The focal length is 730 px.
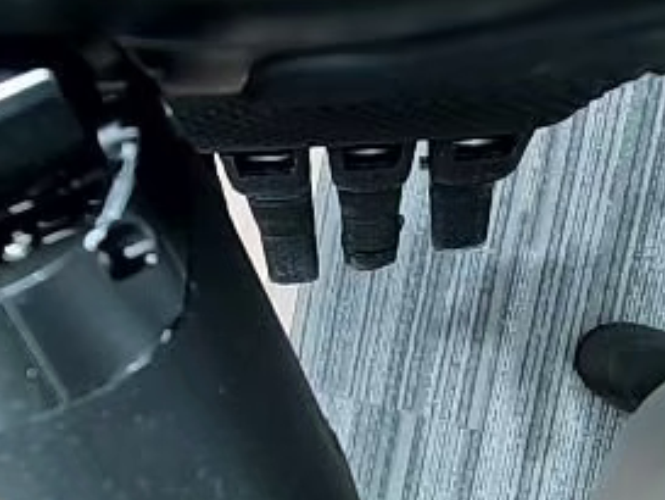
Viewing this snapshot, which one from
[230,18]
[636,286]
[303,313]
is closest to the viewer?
[230,18]

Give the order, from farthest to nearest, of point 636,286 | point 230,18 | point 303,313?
1. point 303,313
2. point 636,286
3. point 230,18

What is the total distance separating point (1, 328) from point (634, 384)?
55.3 centimetres

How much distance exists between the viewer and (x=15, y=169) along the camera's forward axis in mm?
60

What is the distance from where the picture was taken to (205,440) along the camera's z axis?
6.4cm

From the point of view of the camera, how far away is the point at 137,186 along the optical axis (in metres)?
0.062

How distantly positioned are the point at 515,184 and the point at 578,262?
8.4 centimetres

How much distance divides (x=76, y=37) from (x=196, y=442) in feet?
0.113

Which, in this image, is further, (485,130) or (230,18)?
(485,130)

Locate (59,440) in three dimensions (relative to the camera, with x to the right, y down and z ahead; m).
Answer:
(-0.023, 0.016, 0.060)

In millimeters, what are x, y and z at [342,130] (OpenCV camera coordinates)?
(1, -12, 76)

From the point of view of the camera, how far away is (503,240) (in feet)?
2.086

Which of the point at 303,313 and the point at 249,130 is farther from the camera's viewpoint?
the point at 303,313

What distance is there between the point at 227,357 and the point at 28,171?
23 millimetres

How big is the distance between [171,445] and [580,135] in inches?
23.89

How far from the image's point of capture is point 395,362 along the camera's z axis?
662 millimetres

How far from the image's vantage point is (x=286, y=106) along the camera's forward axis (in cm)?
7.0

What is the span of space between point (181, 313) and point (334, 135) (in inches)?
1.03

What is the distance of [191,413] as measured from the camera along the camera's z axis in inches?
2.49

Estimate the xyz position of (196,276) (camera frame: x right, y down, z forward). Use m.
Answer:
(-0.012, 0.002, 0.065)

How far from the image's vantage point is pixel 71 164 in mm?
61

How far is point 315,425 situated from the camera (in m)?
0.076

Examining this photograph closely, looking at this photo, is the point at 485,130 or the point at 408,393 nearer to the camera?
the point at 485,130
